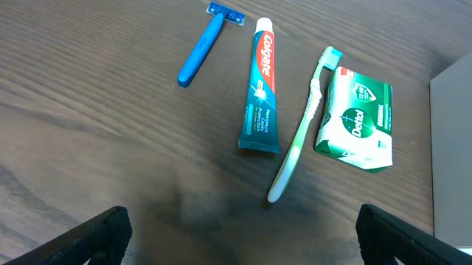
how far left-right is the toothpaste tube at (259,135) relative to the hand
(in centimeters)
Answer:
Right 1.9 centimeters
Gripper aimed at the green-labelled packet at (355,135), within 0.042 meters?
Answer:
No
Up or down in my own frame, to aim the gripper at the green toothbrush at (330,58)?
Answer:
Up
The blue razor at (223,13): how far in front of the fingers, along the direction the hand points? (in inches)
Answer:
Approximately 8.5 inches
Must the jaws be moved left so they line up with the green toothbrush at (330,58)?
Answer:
No
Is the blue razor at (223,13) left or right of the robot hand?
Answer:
Left
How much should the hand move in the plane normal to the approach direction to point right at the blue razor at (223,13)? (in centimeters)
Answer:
Left 1.4 centimeters, then up 7.5 centimeters
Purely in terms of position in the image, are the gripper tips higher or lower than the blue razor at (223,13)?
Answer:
Lower
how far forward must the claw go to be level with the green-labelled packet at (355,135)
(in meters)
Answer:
Approximately 0.097 meters
